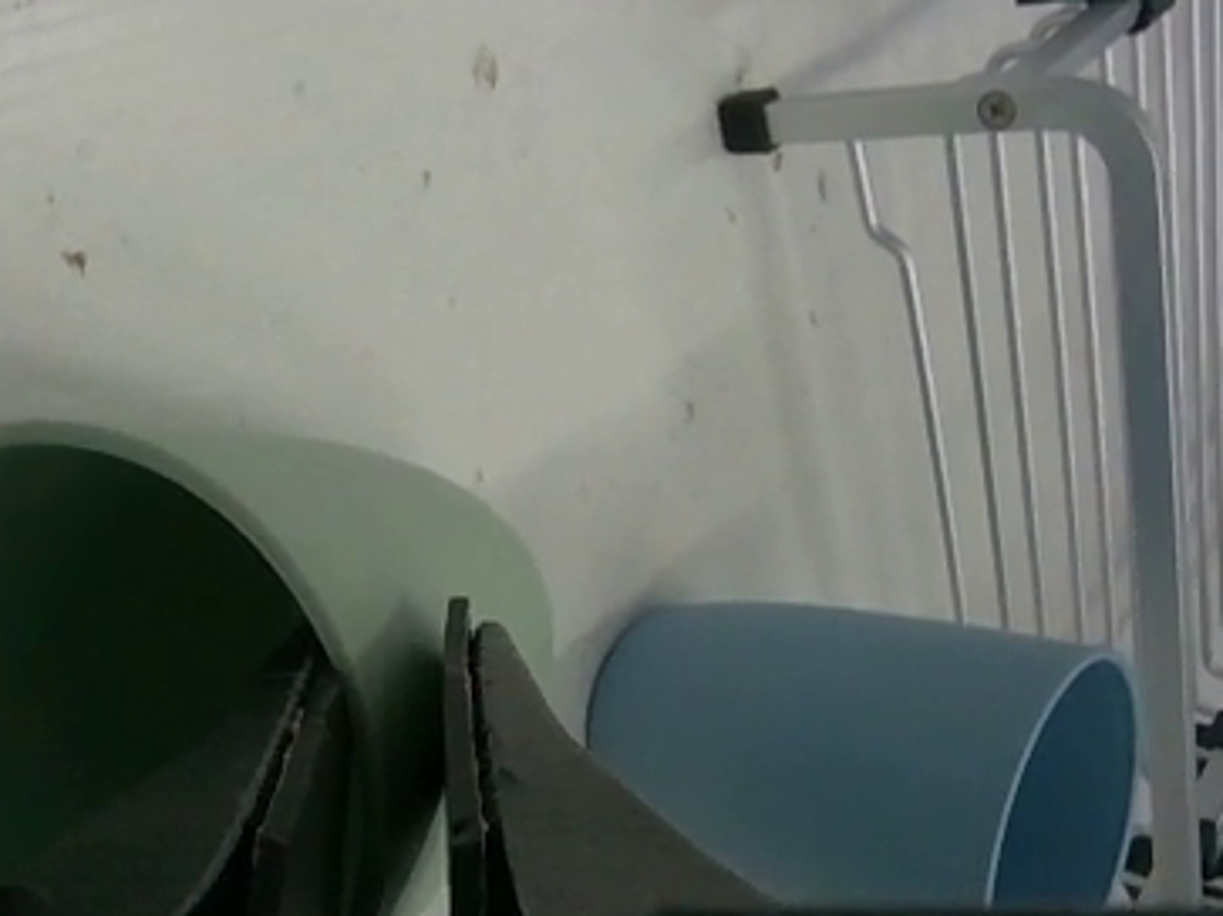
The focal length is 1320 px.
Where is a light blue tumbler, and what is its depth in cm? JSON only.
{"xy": [860, 759], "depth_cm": 25.8}
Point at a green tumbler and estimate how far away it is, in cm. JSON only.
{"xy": [52, 607], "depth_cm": 17.9}
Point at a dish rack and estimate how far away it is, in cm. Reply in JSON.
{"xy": [1174, 473], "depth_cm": 29.5}
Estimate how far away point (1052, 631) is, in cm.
52.3
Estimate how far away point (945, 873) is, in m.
0.240
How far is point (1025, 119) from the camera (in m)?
0.272
